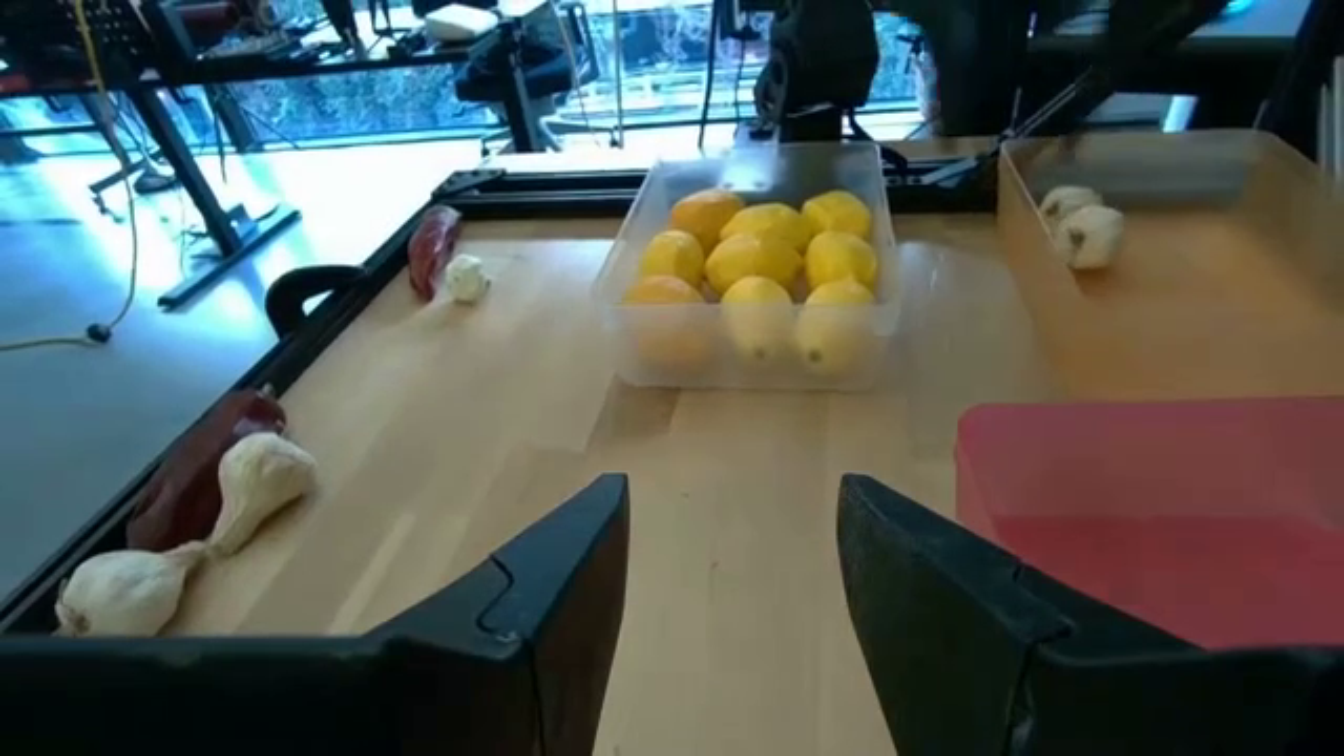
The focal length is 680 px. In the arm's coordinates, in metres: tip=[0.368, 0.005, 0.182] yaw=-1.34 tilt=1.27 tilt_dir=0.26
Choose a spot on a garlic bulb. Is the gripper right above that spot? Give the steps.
Garlic bulb: pixel (267, 469)
Going straight down, the gripper lands: below the picture
Gap right in the picture ~ -0.255 m
Gap up in the picture ~ 0.192 m
Picture right, in the arm's axes = (cos(yaw), sin(yaw)) = (cos(-1.34), sin(-1.34)) = (0.229, -0.973)
Picture up, in the arm's axes = (-sin(yaw), cos(yaw)) = (0.973, 0.229)
Move = gap right * picture right + gap up * picture up = -0.255 * (0.229, -0.973) + 0.192 * (0.973, 0.229) = (0.128, 0.292) m
New position = tip + move = (0.368, 0.005) + (0.128, 0.292) = (0.496, 0.297) m
Length of the move = sqrt(0.128**2 + 0.292**2) = 0.319 m
Lined up (within 0.02 m)? 0.319 >= 0.02, so no
